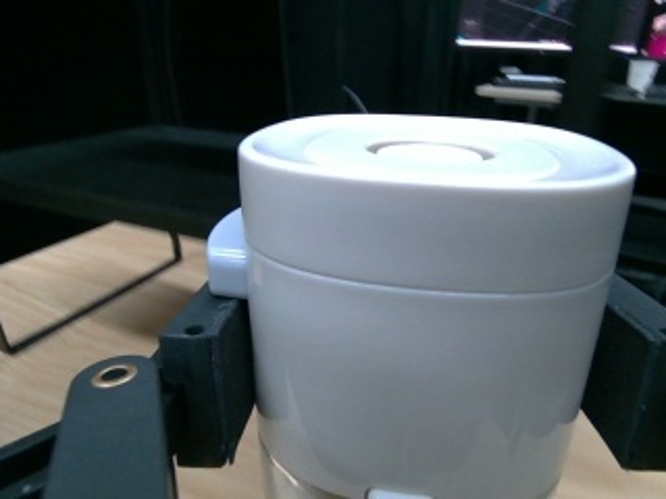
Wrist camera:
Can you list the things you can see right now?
I can see a white rounded appliance or container, black gripper jaws, a light wooden surface, a dark platform on thin black legs, and part of a lit screen in the background.

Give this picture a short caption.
A glossy white object held between black gripper jaws in a dark room.

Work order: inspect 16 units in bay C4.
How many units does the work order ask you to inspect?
The work order asks for 16 units to be inspected.

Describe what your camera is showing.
A glossy white rounded object with a circular recess on top sits between two black gripper jaws, with a light wooden surface and a dark room behind it.

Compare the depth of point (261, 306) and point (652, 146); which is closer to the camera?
That would be point (261, 306).

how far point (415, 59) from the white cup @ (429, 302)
Roughly 1861 millimeters in a straight line.

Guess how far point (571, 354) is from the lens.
65 millimeters or so.

